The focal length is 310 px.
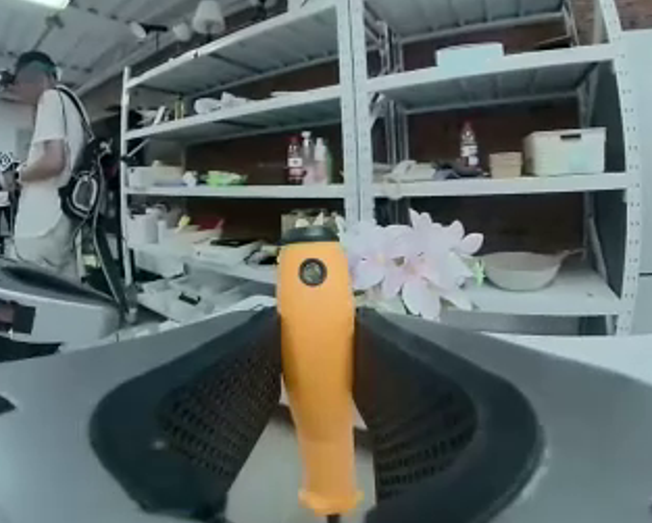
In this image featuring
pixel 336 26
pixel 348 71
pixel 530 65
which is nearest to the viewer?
pixel 530 65

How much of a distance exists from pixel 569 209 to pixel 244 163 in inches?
82.44

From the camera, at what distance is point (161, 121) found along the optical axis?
1939 mm

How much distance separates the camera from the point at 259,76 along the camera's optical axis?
77.20 inches

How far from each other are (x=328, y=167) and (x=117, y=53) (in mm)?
3657

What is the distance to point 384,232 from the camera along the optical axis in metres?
0.29

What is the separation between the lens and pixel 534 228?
1.45 meters

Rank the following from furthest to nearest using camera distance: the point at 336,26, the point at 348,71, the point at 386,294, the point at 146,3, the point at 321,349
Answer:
the point at 146,3
the point at 336,26
the point at 348,71
the point at 386,294
the point at 321,349

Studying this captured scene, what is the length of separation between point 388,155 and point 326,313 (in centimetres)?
165.5

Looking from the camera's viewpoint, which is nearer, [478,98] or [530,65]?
[530,65]

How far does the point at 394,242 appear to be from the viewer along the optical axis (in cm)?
27.8

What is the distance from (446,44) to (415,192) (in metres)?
1.00

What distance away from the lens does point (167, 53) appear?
2502 millimetres

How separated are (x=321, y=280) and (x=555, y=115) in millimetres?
1730

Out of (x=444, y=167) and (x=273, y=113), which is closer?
(x=444, y=167)

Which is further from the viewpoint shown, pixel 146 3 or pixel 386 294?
pixel 146 3

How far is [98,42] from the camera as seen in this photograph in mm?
2613

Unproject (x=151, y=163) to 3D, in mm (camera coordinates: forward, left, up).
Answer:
(2414, 1528, 771)

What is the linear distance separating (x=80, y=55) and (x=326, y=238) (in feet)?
16.20

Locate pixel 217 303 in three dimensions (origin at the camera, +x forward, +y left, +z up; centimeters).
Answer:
(168.7, 57.1, -23.8)

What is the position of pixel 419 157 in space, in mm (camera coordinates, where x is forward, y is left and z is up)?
(1632, -526, 553)

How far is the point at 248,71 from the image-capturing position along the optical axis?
1.88 meters

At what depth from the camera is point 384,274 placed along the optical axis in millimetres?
266
